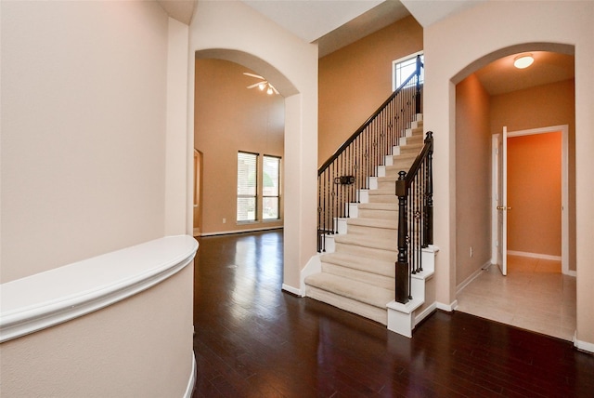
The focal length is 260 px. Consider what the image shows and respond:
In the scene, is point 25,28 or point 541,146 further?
point 541,146

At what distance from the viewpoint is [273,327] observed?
2434mm

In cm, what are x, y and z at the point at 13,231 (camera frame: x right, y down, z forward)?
(-103, 12, 96)

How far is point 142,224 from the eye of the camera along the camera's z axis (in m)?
1.66

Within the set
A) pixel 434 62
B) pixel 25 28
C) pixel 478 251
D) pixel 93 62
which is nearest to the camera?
pixel 25 28

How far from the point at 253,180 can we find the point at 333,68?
4.48 meters

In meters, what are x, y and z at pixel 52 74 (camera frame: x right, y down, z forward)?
(-1.01, -0.51, 1.09)

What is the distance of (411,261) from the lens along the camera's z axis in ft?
8.65

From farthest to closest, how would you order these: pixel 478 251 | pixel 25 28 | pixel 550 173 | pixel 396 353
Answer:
pixel 550 173 > pixel 478 251 > pixel 396 353 > pixel 25 28

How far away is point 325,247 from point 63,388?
3.01 m

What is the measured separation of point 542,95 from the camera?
14.7ft

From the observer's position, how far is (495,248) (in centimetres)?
487

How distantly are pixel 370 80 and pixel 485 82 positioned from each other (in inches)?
78.4

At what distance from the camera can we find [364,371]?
184 centimetres

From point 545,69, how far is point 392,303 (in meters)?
4.28

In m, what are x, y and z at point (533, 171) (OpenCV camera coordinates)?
(4.82, -0.56, 5.40)

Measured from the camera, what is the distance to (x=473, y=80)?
13.0 ft

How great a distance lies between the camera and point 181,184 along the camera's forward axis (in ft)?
6.58

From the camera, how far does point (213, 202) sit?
25.9 ft

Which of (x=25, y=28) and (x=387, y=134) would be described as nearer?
(x=25, y=28)

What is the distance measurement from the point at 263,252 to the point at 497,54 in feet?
15.6

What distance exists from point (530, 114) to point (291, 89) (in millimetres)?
4355

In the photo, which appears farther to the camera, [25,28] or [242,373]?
[242,373]
